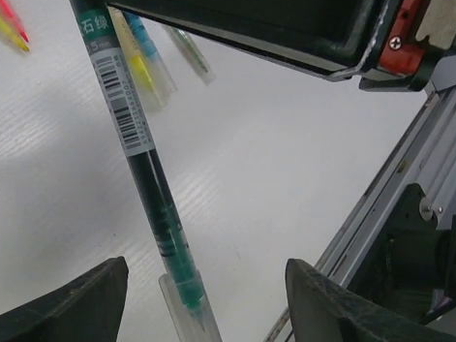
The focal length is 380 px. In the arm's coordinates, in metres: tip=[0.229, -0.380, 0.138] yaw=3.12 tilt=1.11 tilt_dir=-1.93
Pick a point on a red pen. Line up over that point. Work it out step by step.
Red pen: pixel (12, 16)
Where the gripper would land: (110, 266)
Error right in the picture ≈ -0.067 m
Error up in the picture ≈ 0.148 m
Picture right, in the arm's axes = (cos(yaw), sin(yaw)) = (cos(3.12), sin(3.12)) = (-1.000, 0.022)
Picture up, in the arm's axes = (-sin(yaw), cos(yaw)) = (-0.022, -1.000)
Move = error right × picture right + error up × picture up = -0.067 × (-1.000, 0.022) + 0.148 × (-0.022, -1.000) = (0.064, -0.149) m
New position = tip + move = (0.229, -0.380) + (0.064, -0.149) = (0.293, -0.529) m
Length of the move = √(0.064² + (-0.149)²) = 0.162 m
Already lined up (within 0.02 m)? 0.162 ≥ 0.02, so no
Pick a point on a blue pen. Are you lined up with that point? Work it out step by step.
Blue pen: pixel (138, 31)
Where the gripper would land: (110, 266)
Error right in the picture ≈ 0.010 m
Error up in the picture ≈ 0.163 m
Picture right, in the arm's axes = (cos(yaw), sin(yaw)) = (cos(3.12), sin(3.12)) = (-1.000, 0.022)
Picture up, in the arm's axes = (-sin(yaw), cos(yaw)) = (-0.022, -1.000)
Move = error right × picture right + error up × picture up = 0.010 × (-1.000, 0.022) + 0.163 × (-0.022, -1.000) = (-0.014, -0.163) m
New position = tip + move = (0.229, -0.380) + (-0.014, -0.163) = (0.215, -0.543) m
Length of the move = √((-0.014)² + (-0.163)²) = 0.164 m
Lined up (within 0.02 m)? 0.164 ≥ 0.02, so no
